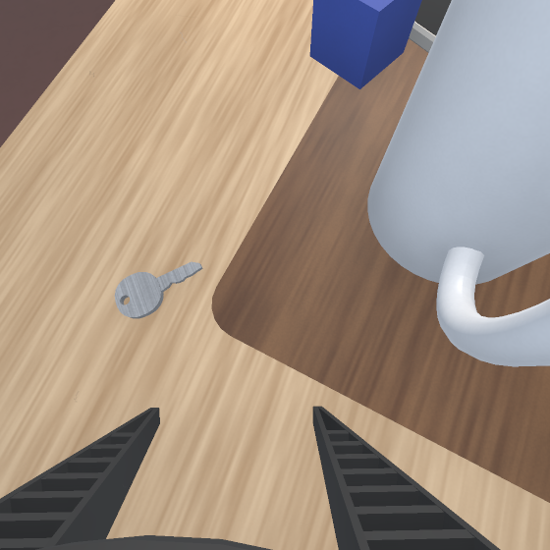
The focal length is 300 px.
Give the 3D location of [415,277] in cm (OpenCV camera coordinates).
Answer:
(5.7, 0.1, 12.2)

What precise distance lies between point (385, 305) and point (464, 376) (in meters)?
0.036

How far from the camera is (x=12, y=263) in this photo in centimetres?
13.2

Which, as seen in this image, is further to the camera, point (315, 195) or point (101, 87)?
point (101, 87)

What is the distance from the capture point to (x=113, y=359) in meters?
0.117

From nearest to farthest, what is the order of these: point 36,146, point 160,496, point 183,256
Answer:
point 160,496
point 183,256
point 36,146

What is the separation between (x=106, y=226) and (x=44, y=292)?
0.037 meters

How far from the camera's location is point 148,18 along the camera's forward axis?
0.178 m

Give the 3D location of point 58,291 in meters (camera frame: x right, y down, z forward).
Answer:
(-0.091, 0.007, 0.127)

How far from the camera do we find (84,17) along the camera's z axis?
1571 mm

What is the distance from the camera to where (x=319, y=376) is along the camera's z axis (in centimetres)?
11.2

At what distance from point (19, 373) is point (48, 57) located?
2.035m

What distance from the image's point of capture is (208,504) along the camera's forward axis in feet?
0.332

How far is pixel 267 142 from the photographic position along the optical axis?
14.6 centimetres

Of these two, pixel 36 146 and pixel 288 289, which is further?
pixel 36 146

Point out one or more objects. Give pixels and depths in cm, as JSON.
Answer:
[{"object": "mug", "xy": [474, 173], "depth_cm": 7.1}, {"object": "key", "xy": [149, 290], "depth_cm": 12.3}, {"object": "cube", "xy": [360, 35], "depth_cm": 13.3}]

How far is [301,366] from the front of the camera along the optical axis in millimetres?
113

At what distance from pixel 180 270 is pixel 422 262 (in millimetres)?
95
